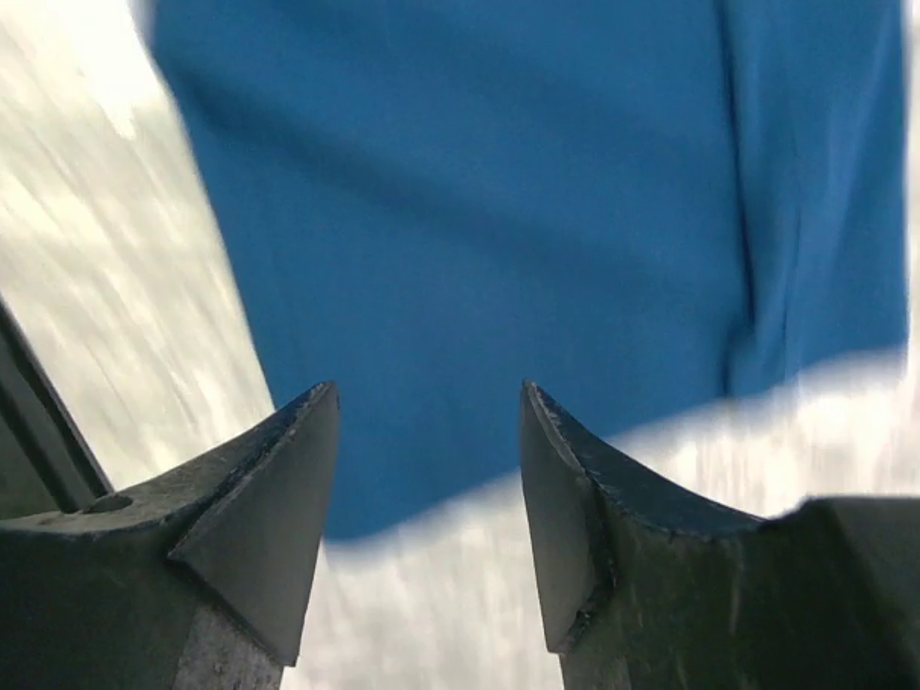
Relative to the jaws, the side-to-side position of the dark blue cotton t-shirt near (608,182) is 77 mm to the right.
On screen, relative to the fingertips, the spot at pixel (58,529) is lower.
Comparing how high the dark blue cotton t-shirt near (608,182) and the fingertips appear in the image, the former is higher.
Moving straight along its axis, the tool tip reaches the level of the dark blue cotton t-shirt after 141 mm.
